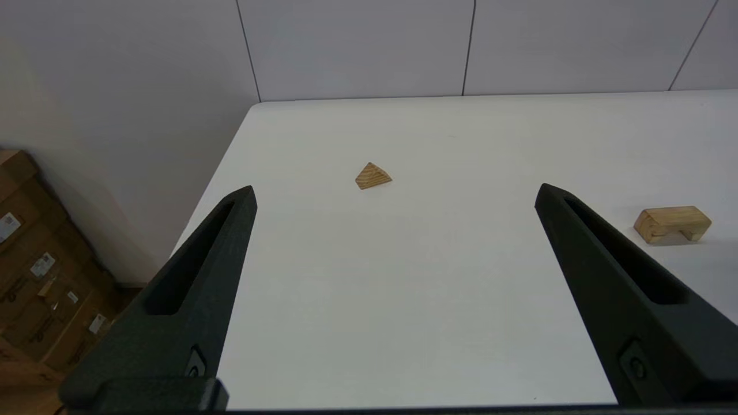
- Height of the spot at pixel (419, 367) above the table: 0.000 m
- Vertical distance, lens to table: 0.320 m
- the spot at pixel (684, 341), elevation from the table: 0.259 m
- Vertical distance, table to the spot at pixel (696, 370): 0.259 m
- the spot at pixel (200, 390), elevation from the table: 0.263 m
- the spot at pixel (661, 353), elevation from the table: 0.255 m
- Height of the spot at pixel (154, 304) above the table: 0.257 m
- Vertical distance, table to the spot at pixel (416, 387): 0.000 m
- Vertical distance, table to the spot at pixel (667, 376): 0.253 m
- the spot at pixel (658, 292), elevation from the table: 0.254 m
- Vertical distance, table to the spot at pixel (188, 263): 0.255 m
